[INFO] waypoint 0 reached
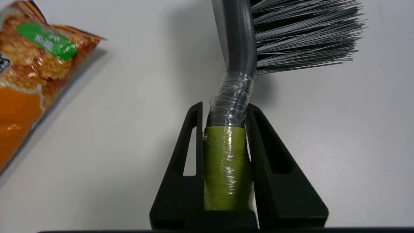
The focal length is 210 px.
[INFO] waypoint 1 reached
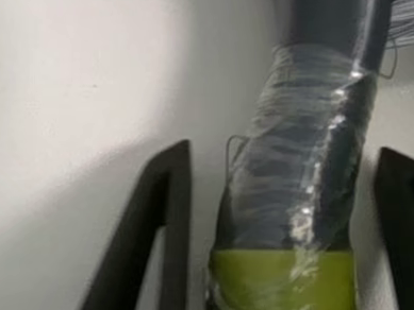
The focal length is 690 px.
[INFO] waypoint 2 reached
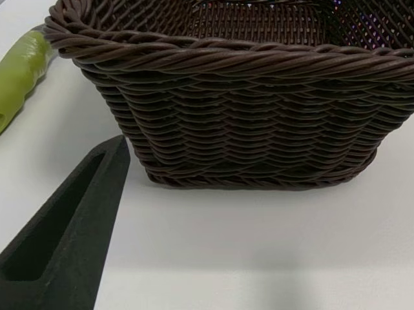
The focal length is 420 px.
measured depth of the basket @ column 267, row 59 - 15.8 centimetres.
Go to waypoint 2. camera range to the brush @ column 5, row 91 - 31.4 centimetres.
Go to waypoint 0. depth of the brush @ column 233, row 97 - 9.8 centimetres.
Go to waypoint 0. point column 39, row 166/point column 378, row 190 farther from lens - Point column 39, row 166.
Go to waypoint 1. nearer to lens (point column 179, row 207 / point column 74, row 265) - Point column 179, row 207.
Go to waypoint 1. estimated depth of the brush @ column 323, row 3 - 10.4 centimetres.
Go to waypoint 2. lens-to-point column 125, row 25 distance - 25.0 centimetres.
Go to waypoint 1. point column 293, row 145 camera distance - 9.8 centimetres.
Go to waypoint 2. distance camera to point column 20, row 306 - 7.0 centimetres.
